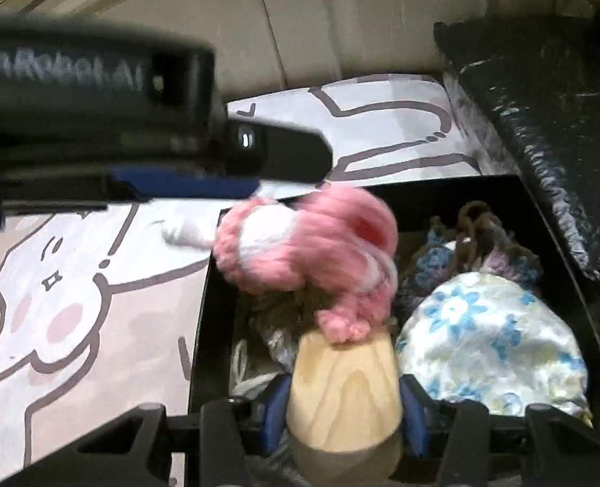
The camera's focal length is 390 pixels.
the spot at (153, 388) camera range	25.5 cm
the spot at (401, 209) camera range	25.1 cm
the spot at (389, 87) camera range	43.5 cm
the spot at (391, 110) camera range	40.8 cm
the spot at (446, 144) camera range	35.6 cm
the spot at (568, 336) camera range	14.3 cm
